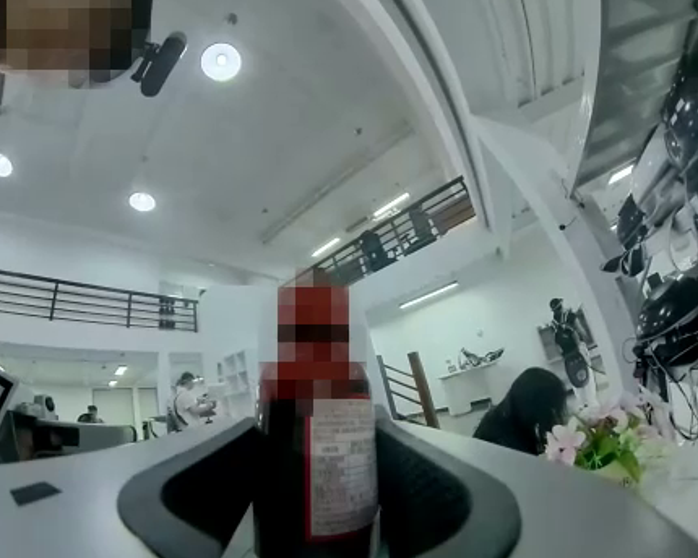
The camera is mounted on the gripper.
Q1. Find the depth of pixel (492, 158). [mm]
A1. 1762 mm.

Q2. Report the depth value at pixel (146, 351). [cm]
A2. 361 cm.

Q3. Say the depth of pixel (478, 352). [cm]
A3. 413 cm.

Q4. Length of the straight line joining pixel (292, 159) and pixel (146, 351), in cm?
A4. 491 cm.

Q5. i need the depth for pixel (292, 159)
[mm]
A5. 4978 mm.

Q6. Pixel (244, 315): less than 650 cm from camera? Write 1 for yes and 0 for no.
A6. 1

